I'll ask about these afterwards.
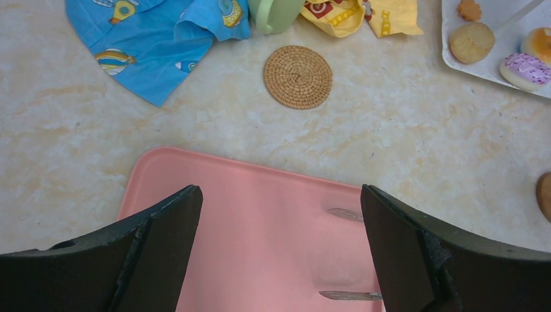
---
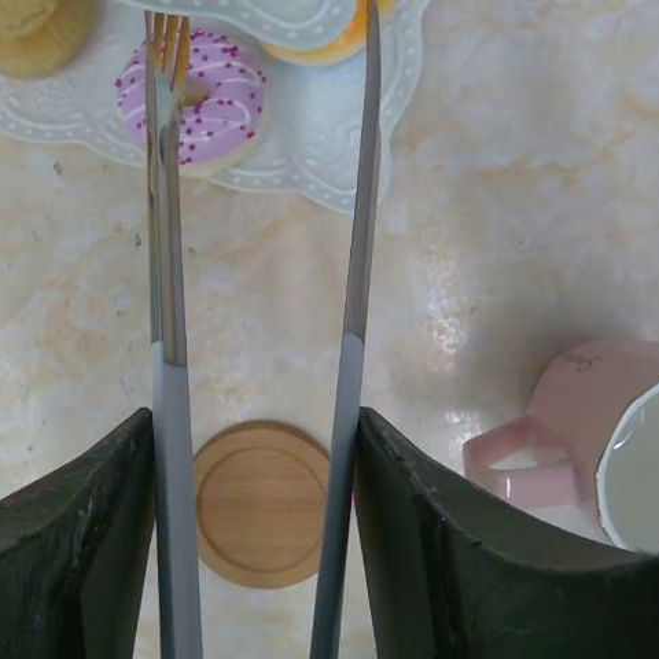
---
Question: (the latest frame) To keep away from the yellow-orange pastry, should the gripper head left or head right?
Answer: right

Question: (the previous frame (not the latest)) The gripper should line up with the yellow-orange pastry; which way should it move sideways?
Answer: right

